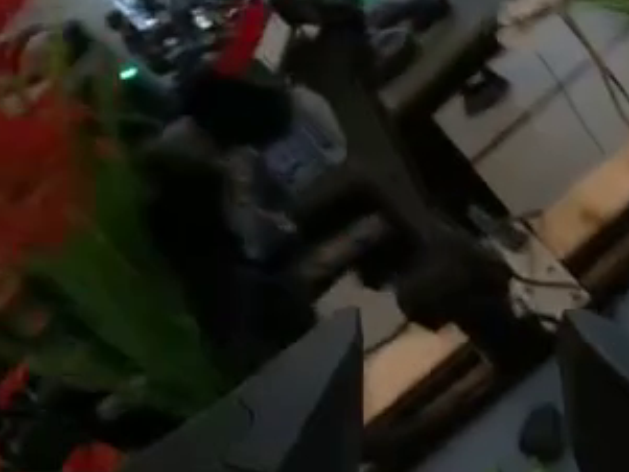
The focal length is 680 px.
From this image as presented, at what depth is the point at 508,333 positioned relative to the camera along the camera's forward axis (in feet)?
1.983

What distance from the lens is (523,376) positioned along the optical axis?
1.994ft

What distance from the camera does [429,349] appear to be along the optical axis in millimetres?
729

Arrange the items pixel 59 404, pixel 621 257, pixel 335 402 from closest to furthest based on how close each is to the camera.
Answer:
pixel 335 402 → pixel 59 404 → pixel 621 257

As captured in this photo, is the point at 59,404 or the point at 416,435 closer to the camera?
the point at 59,404

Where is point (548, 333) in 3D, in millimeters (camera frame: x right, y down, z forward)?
(216, 89, 604)

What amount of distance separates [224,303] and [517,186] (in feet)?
7.167

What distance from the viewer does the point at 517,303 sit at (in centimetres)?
63.1

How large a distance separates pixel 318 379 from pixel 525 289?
60.6cm

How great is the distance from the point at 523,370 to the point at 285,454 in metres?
0.590

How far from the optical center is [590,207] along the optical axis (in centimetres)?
68.4

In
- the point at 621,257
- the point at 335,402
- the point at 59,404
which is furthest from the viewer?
the point at 621,257

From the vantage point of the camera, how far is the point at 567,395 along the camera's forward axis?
0.101 metres

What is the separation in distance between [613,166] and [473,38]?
285mm

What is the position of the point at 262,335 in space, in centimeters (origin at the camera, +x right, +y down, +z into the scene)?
(-2.2, 4.4, 30.9)

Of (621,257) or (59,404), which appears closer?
(59,404)

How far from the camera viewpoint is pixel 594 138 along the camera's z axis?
2.192 m

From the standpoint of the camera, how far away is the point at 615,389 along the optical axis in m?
0.081

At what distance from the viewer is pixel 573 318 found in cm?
10.0

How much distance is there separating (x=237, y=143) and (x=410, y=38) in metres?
0.640

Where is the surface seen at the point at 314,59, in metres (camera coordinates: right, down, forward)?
(0.002, -0.155, 0.597)

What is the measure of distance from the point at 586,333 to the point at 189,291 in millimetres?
226

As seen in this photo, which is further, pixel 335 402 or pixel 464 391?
pixel 464 391
